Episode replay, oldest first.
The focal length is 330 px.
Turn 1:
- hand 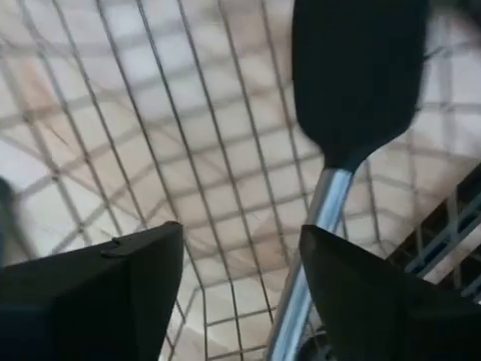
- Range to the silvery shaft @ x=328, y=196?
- It's 0.170m away.
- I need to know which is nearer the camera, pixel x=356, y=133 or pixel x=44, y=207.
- pixel x=356, y=133
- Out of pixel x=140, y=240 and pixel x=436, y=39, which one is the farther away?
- I think pixel x=436, y=39.
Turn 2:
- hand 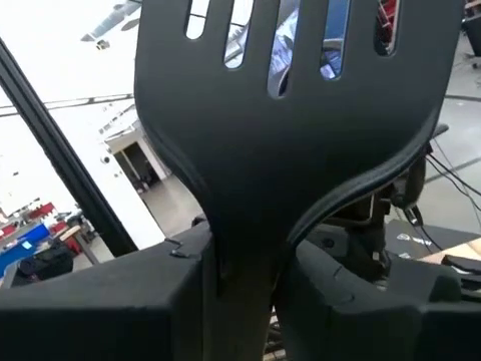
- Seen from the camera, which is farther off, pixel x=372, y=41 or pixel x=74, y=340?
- Pixel x=372, y=41, by depth.
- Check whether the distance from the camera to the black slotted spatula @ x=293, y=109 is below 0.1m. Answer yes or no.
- yes
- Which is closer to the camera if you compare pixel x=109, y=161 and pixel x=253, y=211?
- Pixel x=253, y=211 is nearer.
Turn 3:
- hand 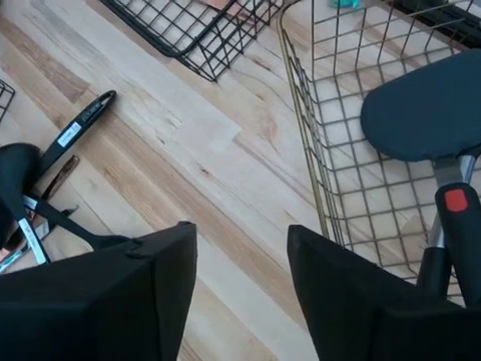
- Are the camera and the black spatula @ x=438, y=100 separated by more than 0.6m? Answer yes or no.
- no
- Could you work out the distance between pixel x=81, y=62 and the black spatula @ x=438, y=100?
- Looks like 0.477m.
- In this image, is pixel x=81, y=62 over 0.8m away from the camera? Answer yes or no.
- no
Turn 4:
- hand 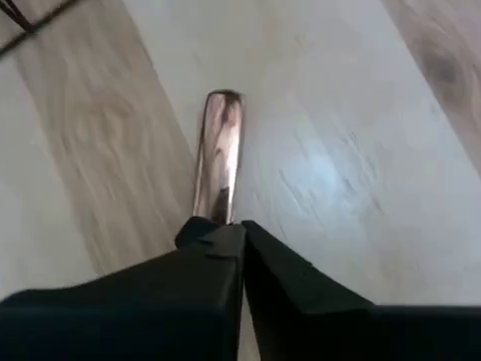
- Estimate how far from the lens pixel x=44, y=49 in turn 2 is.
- Roughly 3.299m.
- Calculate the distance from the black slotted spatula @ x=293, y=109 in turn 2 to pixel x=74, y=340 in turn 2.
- They're about 0.060m apart.
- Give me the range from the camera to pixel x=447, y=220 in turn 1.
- Pixel x=447, y=220 in turn 1 sits about 0.267m away.
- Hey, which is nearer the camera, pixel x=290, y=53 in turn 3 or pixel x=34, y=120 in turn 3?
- Pixel x=290, y=53 in turn 3 is closer.
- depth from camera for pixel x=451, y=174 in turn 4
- Looks like 0.120m.
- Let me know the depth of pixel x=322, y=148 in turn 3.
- I'd say 0.392m.
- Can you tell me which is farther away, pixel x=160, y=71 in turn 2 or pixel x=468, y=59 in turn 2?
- Pixel x=468, y=59 in turn 2 is farther.
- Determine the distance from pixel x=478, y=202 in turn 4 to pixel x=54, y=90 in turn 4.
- Approximately 0.163m.
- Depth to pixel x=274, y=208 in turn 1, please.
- The depth is 0.253m.
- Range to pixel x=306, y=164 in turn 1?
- I'd say 0.245m.
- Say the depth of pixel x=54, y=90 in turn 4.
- Its depth is about 0.125m.
